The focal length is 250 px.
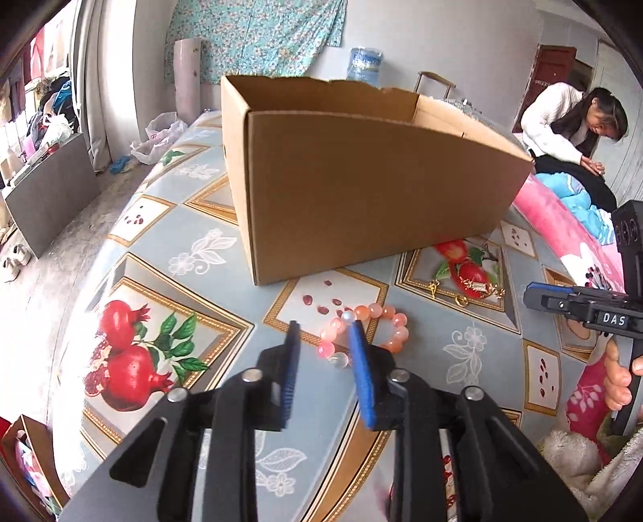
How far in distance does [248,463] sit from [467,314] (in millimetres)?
187

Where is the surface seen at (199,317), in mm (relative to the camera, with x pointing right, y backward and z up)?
(-78, -141, -30)

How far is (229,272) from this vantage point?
16.7 cm

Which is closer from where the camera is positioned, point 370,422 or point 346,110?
point 370,422

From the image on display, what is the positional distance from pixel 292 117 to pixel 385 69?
216.7cm

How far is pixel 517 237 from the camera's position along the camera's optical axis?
264 mm

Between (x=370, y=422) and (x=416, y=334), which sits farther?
(x=416, y=334)

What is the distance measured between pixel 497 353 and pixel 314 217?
0.562 feet

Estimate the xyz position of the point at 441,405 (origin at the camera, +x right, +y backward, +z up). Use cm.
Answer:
(3.7, -6.2, -4.2)

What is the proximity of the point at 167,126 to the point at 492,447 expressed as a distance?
192.2 centimetres

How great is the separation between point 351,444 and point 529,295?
197 millimetres

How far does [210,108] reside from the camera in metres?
1.545

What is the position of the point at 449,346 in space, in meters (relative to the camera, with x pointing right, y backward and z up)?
(0.090, -0.152, -0.054)

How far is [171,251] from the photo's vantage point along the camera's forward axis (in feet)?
0.557

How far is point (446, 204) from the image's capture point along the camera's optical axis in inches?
6.76

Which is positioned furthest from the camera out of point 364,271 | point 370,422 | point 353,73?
point 353,73

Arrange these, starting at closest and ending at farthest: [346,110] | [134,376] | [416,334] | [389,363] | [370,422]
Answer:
1. [370,422]
2. [389,363]
3. [134,376]
4. [416,334]
5. [346,110]

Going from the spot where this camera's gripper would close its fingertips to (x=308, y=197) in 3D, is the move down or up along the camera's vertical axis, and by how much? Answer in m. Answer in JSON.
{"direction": "up", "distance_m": 0.072}

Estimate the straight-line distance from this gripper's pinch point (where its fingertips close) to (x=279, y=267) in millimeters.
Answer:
52

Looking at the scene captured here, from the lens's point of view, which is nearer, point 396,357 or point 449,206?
point 396,357

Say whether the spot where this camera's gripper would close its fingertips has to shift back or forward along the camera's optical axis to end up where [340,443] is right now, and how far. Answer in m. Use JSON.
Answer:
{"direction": "back", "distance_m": 0.025}

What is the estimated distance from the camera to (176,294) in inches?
5.82

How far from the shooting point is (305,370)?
131mm

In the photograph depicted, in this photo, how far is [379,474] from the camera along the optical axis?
95mm

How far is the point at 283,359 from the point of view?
8.4cm

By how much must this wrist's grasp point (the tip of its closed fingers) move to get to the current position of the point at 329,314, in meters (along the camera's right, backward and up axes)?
(0.005, -0.028, 0.006)

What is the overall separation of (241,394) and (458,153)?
171 mm
